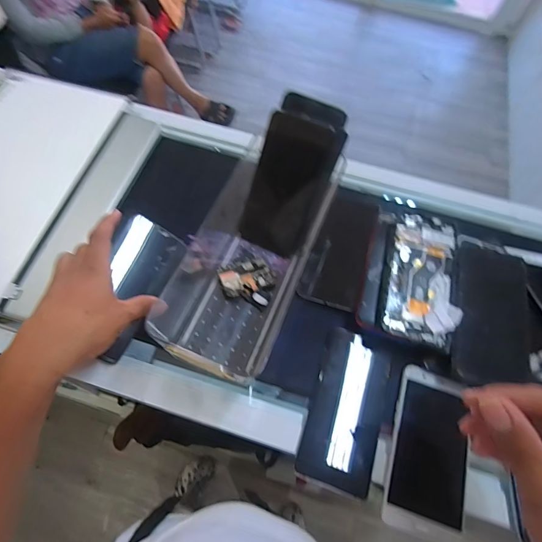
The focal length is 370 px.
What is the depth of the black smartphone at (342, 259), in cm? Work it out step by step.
Opposite edges: (361, 196), (324, 305)
Physical span parallel to the image plane ≈ 14.2 cm
Span in the image = √((361 − 324)² + (305 − 196)²) = 115 px
Distance from the camera = focal length × physical span ÷ span in the image = 370 × 14.2 ÷ 115 = 45.7 cm
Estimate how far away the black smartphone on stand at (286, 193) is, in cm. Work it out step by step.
Opposite edges: (312, 119), (265, 250)
Physical span parallel to the image plane ≈ 16.1 cm
Span in the image = √((312 − 265)² + (250 − 119)²) = 139 px
Distance from the camera = focal length × physical span ÷ span in the image = 370 × 16.1 ÷ 139 = 42.9 cm
